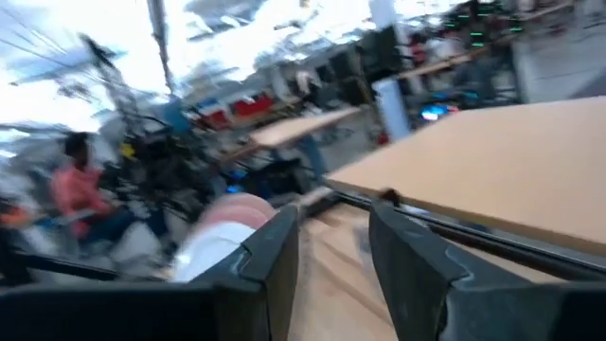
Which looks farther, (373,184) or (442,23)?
(442,23)

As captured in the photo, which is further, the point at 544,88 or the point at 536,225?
the point at 544,88

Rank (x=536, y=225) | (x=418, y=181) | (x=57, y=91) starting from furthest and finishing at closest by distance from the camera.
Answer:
(x=57, y=91), (x=418, y=181), (x=536, y=225)

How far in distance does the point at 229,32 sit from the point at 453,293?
4.39 metres

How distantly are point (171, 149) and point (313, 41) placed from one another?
12.897 feet

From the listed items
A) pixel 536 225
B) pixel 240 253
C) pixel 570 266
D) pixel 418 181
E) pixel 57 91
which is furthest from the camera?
pixel 57 91

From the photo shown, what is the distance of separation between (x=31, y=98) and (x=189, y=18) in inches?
75.78

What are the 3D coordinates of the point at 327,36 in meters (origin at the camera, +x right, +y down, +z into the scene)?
(0.341, -1.821, 4.138)

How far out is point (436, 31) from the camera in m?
3.48

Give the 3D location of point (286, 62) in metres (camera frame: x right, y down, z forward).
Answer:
(-0.206, -1.431, 4.060)

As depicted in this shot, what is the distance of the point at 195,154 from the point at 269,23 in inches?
154.76

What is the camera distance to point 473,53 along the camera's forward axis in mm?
3335

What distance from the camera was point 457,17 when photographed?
135.26 inches

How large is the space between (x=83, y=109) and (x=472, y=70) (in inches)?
165.80

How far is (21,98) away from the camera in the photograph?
9.980 feet

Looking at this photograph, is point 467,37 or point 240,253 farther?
point 467,37

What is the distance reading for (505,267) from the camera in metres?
0.43

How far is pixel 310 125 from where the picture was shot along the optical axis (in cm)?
248.4

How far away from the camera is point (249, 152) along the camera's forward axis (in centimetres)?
245.1

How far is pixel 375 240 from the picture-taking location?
0.10 meters

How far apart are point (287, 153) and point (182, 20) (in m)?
2.45

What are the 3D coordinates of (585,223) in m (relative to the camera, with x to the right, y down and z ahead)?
(0.431, 0.079, 0.461)

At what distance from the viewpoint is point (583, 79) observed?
333.8cm
